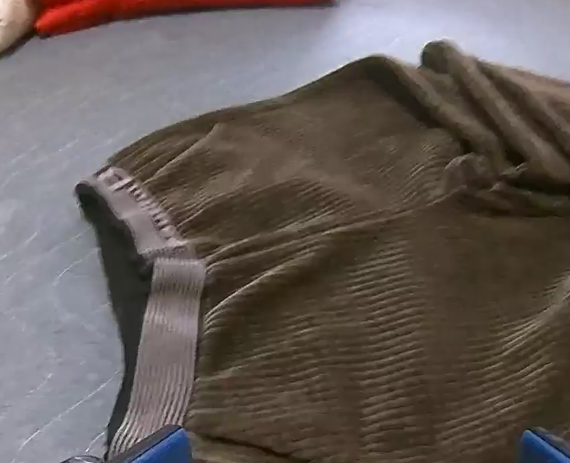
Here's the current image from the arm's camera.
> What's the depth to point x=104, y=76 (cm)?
around 64.6 cm
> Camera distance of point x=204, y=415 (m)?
around 0.272 m
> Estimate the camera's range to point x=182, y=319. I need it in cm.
around 31.4 cm
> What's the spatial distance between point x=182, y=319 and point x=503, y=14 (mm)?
around 866 mm
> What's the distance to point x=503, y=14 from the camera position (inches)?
around 33.6 in
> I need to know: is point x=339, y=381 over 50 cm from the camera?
no
